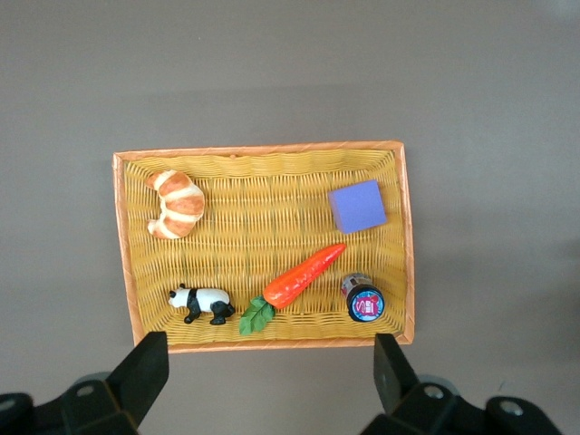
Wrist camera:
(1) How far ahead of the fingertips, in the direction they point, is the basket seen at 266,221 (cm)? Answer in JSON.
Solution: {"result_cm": 37.7}
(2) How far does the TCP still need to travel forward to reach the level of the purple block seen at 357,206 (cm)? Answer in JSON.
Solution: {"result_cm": 31.6}
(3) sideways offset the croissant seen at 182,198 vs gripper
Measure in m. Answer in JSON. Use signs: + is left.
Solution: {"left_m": 0.142}
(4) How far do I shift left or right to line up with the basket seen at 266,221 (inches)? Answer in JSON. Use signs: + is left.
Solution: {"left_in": 1.2}
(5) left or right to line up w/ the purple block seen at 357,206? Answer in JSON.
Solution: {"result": "right"}
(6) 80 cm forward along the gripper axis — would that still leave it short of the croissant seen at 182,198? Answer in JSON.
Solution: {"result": false}
